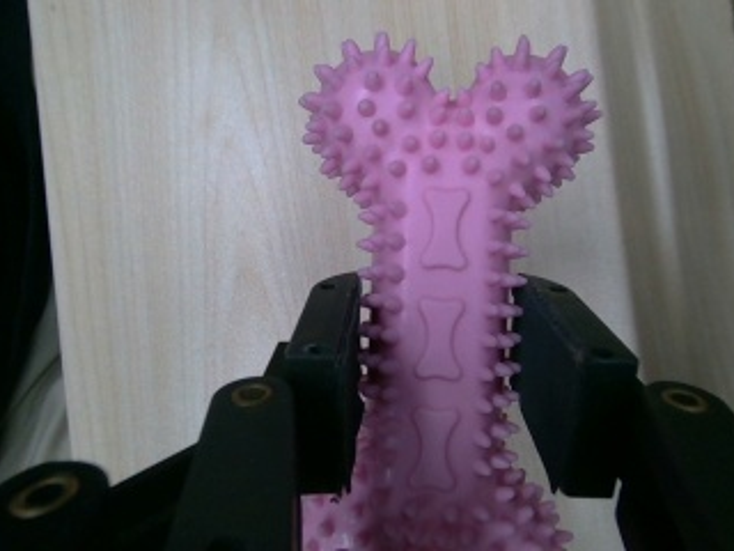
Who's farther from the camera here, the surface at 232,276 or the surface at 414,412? the surface at 232,276
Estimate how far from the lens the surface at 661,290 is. 6.1 in
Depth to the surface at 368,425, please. 3.2 in
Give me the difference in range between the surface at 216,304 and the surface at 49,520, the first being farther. 4.8 in
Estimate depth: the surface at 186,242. 6.9 in
